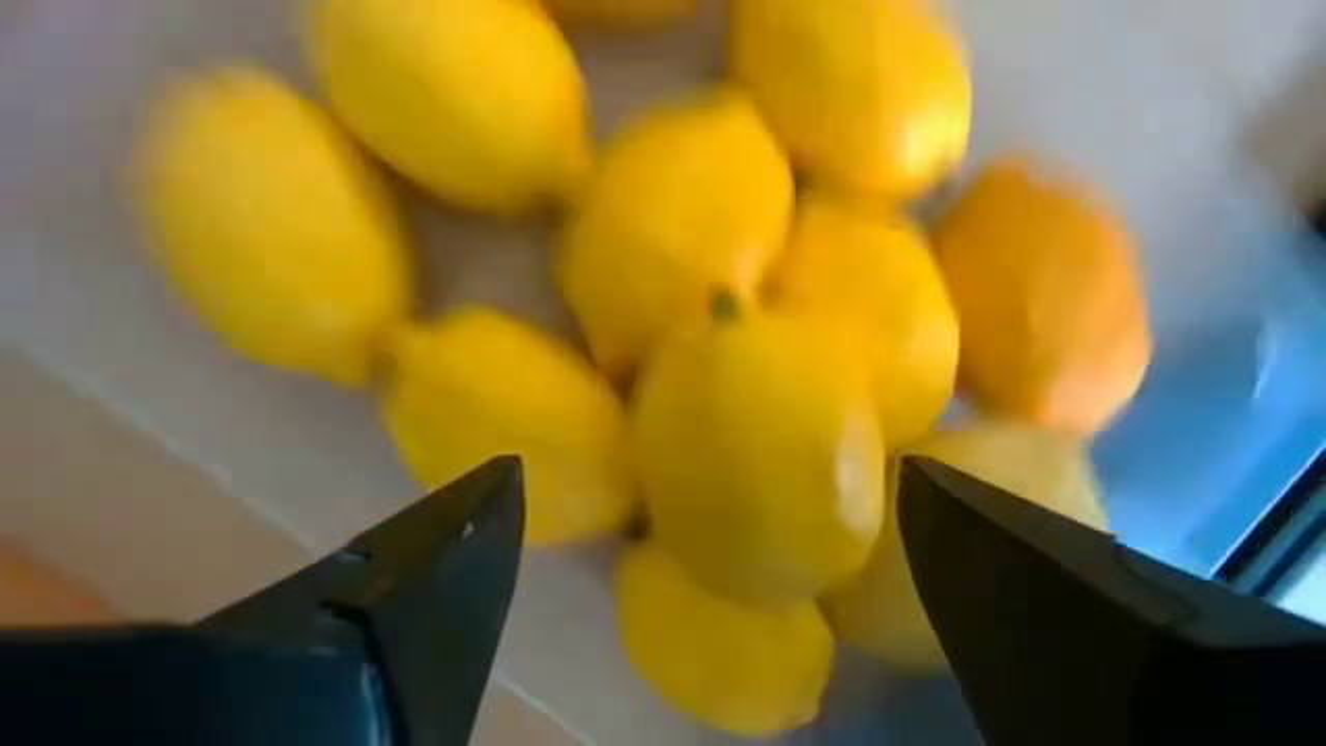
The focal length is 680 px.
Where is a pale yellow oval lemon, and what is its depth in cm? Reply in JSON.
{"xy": [448, 75], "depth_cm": 13.7}
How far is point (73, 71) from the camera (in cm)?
16.7
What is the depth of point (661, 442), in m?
0.151
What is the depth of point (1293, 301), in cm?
22.8
